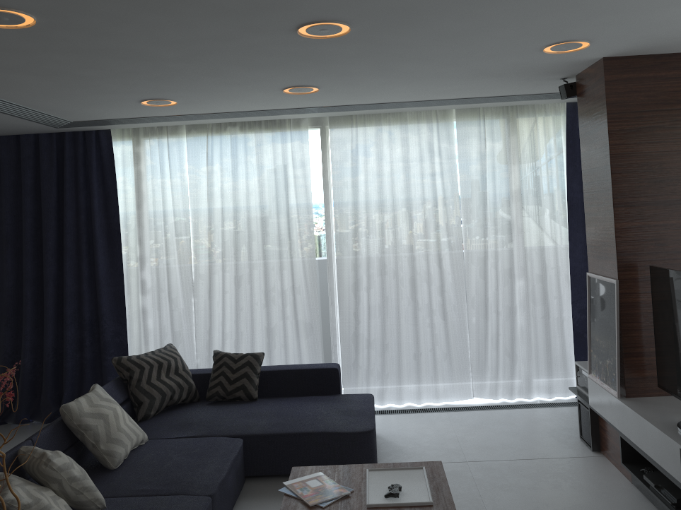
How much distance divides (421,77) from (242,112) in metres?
1.62

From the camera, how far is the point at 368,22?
2768 millimetres

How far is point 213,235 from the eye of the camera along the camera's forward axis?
5.55 m

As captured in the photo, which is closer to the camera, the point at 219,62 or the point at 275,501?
the point at 219,62

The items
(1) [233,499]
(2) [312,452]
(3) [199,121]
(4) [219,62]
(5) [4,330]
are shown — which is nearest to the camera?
(4) [219,62]

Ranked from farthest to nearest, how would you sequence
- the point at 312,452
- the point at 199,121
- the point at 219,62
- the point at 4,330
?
the point at 4,330, the point at 199,121, the point at 312,452, the point at 219,62

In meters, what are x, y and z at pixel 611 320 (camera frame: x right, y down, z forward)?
(1.66, 0.40, 3.87)

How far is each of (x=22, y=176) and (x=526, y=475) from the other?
4.72m

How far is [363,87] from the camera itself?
4.20 meters

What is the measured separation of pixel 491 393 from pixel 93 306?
3.59 metres

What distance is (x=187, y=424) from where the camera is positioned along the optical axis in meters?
4.36

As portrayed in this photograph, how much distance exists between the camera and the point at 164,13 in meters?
2.50

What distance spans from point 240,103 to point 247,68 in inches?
42.7

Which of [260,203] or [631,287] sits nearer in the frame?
[631,287]

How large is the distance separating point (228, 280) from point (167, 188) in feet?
3.23

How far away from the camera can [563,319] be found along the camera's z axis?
5468 millimetres

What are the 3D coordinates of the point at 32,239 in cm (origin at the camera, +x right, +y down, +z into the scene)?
(-274, -14, 558)

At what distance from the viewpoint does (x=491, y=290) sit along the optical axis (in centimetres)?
550

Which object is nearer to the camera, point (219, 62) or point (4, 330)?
point (219, 62)

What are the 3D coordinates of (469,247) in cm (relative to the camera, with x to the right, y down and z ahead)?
(113, -7, 545)

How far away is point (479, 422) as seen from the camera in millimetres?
5033

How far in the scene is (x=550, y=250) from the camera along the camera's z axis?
215 inches

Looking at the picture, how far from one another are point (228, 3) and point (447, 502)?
7.87 ft
